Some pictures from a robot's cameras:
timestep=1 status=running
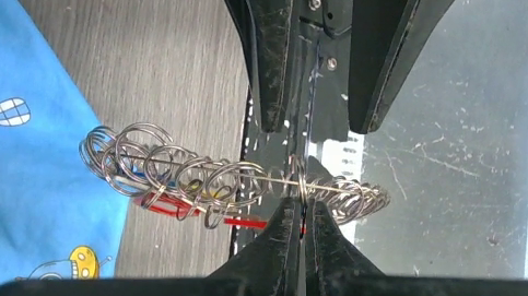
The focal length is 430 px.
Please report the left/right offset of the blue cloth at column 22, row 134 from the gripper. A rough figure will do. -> Left: 164 millimeters.
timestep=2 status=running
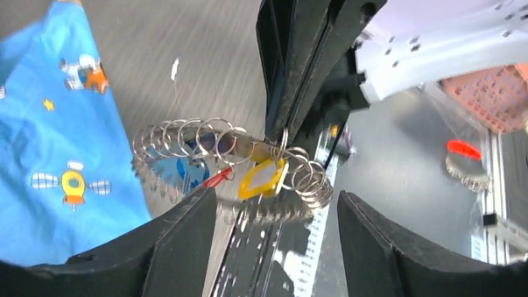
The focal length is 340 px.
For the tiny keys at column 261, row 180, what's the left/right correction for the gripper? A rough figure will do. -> Left: 9 millimeters.
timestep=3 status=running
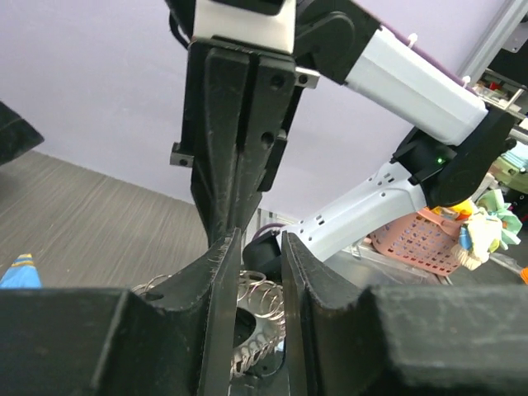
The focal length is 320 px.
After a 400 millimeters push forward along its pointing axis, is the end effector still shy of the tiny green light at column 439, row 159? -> No.
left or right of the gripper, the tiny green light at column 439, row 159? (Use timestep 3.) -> Right.
